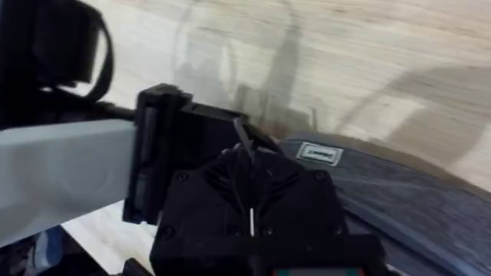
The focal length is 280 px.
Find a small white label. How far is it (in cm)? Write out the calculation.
Position in the image: (316, 152)
Opposite edges: (300, 149), (340, 158)
Apparent size = √((340 - 300)² + (158 - 149)²) = 41 px
Real size ≈ 3.5 cm
Distance from the camera = focal length × real size / apparent size = 280 × 3.5 / 41 = 23.9 cm
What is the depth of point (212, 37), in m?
0.353
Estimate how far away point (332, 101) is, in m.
0.285
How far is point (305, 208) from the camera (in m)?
0.122
